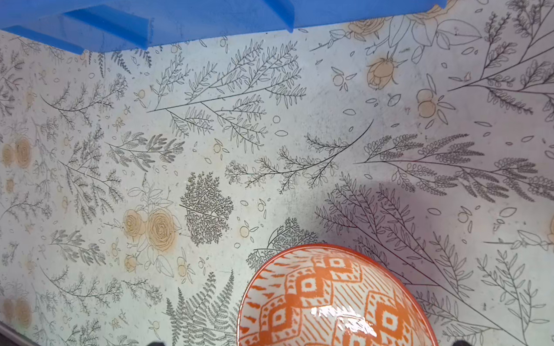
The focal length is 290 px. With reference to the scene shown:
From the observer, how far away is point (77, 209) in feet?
1.200

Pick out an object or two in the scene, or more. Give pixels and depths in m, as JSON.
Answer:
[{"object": "floral table", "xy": [437, 120], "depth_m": 0.178}]

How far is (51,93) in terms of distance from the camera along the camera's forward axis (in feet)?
1.289

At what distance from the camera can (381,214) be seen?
194mm

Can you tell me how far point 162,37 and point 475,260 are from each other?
0.970 feet

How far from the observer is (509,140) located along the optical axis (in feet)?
0.520

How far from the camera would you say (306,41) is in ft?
0.738

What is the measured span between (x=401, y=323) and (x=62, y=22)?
31.7 cm

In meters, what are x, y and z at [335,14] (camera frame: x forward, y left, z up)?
(0.198, -0.040, 0.098)

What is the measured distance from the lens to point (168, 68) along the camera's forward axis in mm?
295

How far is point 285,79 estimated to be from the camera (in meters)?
0.233

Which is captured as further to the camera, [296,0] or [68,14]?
[68,14]

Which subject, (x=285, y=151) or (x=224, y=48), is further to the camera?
(x=224, y=48)

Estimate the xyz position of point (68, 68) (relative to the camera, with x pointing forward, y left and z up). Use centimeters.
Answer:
(37.6, 23.8, 11.2)

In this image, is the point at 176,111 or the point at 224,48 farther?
the point at 176,111

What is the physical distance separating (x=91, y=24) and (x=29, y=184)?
0.916 feet

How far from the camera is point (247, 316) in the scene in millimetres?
179

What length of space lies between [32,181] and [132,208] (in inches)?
7.56
